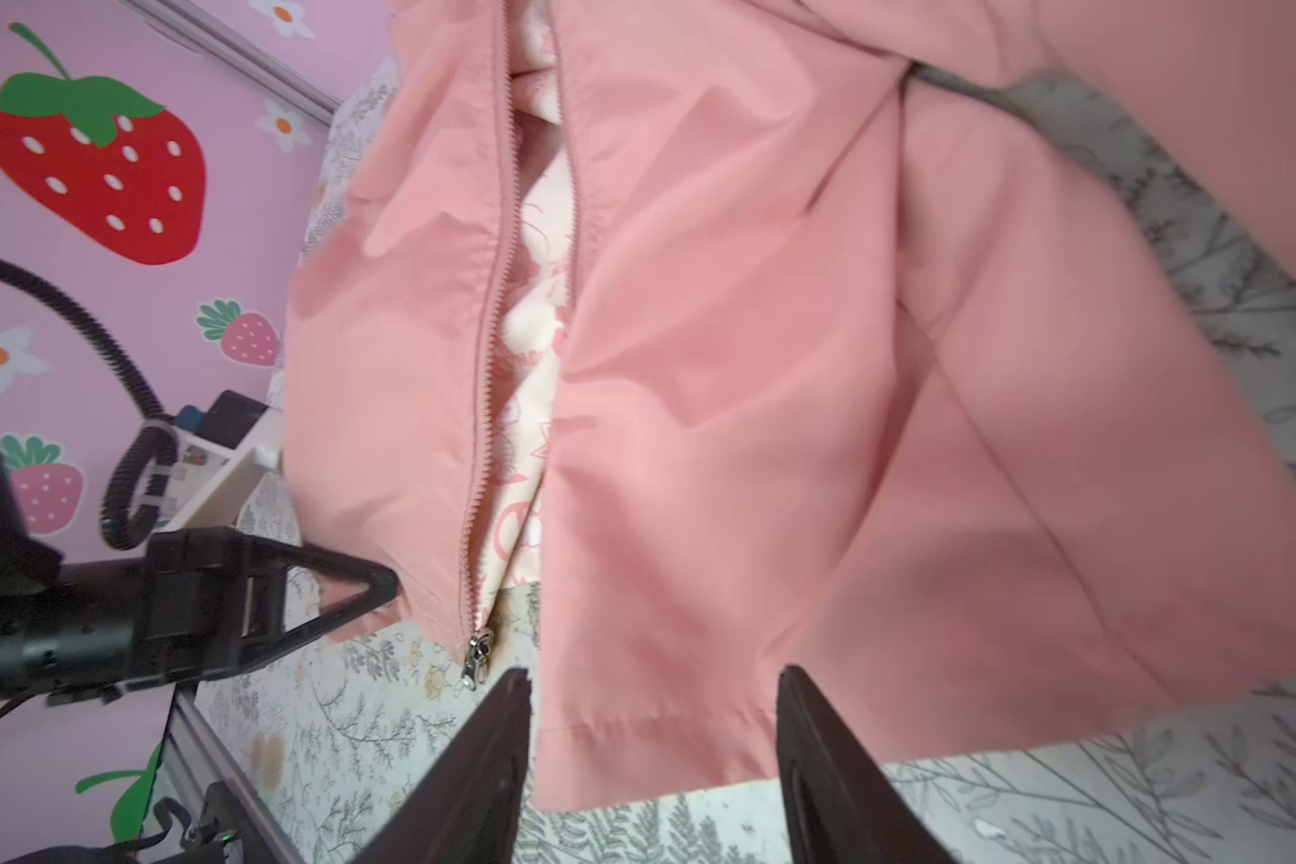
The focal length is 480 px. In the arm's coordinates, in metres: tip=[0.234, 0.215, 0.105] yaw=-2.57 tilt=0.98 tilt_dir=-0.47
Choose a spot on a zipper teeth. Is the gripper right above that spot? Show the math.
Zipper teeth: pixel (505, 49)
Where the gripper would land: (789, 662)
Error right in the picture ≈ -0.122 m
Error up in the picture ≈ 0.302 m
Picture right, in the arm's axes = (cos(yaw), sin(yaw)) = (cos(-2.57), sin(-2.57)) = (-0.841, -0.541)
Picture up, in the arm's axes = (-sin(yaw), cos(yaw)) = (0.541, -0.841)
Move = error right × picture right + error up × picture up = -0.122 × (-0.841, -0.541) + 0.302 × (0.541, -0.841) = (0.266, -0.188) m
Target = tip + move = (0.234, 0.215) + (0.266, -0.188) = (0.500, 0.027) m
Length of the move = √(0.266² + (-0.188)²) = 0.326 m
Lined up (within 0.02 m)? 0.326 ≥ 0.02, so no
